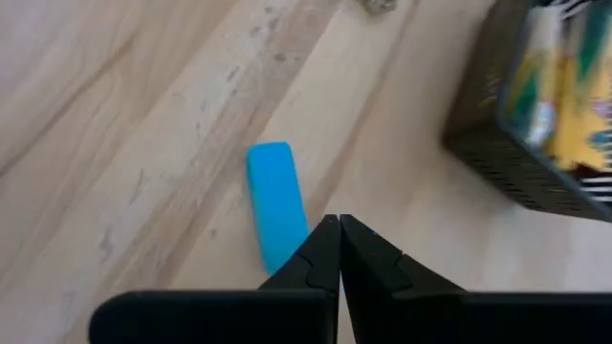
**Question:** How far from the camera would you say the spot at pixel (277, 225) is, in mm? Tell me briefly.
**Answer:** The spot at pixel (277, 225) sits 136 millimetres from the camera.

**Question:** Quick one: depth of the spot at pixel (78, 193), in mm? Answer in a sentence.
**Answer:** The camera's distance to the spot at pixel (78, 193) comes out to 118 millimetres.

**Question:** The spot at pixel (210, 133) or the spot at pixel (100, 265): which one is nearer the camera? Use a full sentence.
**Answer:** Of the spot at pixel (210, 133) and the spot at pixel (100, 265), nearest the camera position is the spot at pixel (100, 265).

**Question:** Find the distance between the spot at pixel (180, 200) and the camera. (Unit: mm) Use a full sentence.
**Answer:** The camera is separated from the spot at pixel (180, 200) by 132 millimetres.

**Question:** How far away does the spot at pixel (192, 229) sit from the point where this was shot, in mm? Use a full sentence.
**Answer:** Measured from the camera, the spot at pixel (192, 229) is 131 millimetres away.

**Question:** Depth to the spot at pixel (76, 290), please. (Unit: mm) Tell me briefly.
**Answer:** The spot at pixel (76, 290) sits 113 millimetres from the camera.

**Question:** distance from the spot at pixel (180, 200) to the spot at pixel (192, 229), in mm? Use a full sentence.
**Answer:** The real-world distance between the spot at pixel (180, 200) and the spot at pixel (192, 229) is approximately 14 millimetres.

